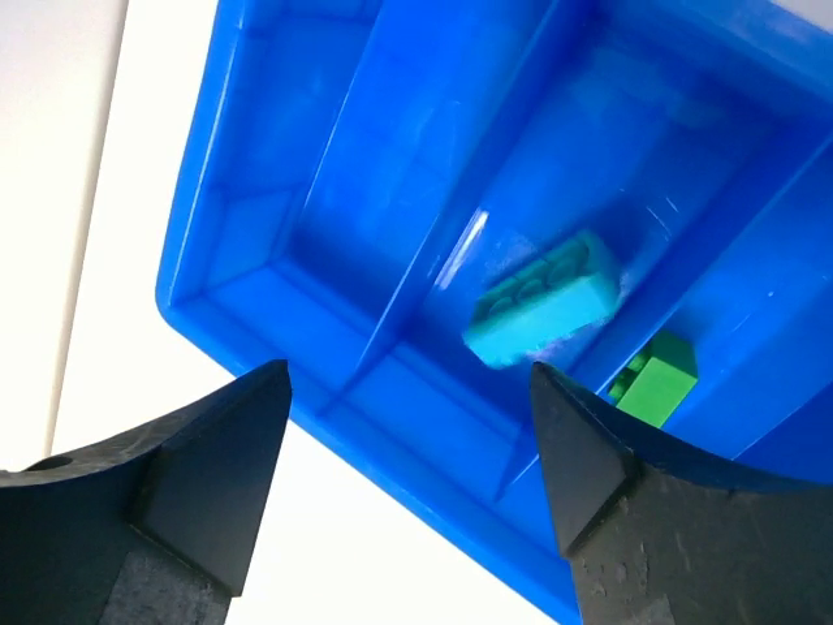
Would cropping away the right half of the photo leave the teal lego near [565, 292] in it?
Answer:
no
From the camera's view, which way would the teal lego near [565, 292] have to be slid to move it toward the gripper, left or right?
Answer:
left
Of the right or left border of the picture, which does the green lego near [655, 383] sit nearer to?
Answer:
right
